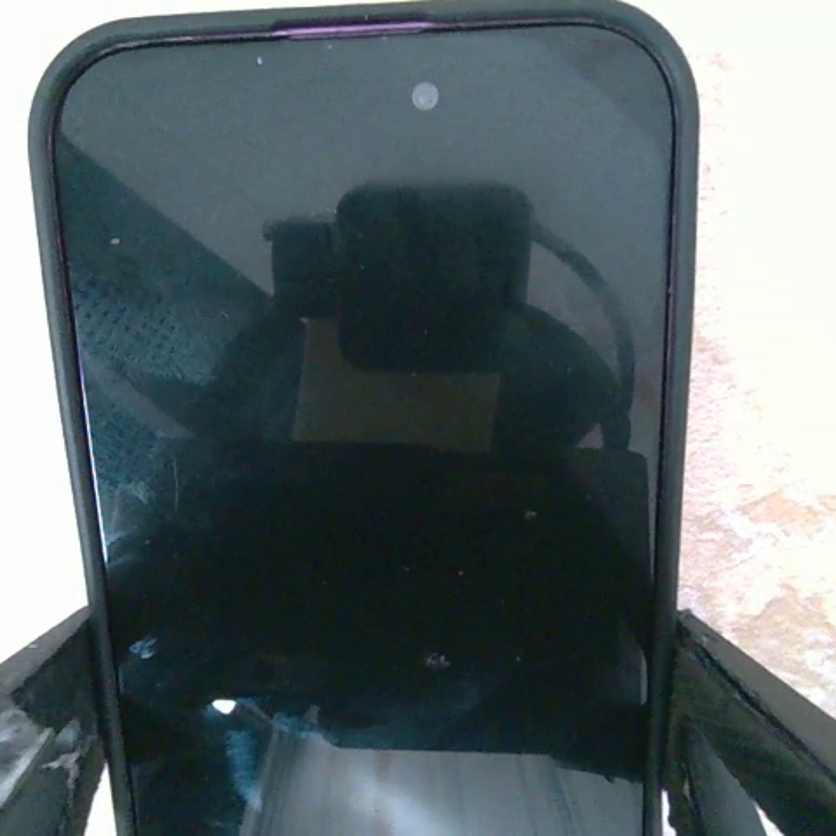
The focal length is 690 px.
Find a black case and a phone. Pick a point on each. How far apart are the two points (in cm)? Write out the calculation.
Black case: at (220, 26), depth ~ 7.5 cm
Phone: at (366, 248), depth ~ 7.7 cm
Offset across the image ~ 2.9 cm
Depth offset = 7.7 - 7.5 = 0.2 cm
Straight-line distance = sqrt(offset across the image**2 + depth offset**2) = sqrt(2.9**2 + 0.2**2) = 2.9 cm
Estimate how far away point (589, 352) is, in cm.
7.8
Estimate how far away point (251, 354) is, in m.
0.080
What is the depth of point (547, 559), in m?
0.083
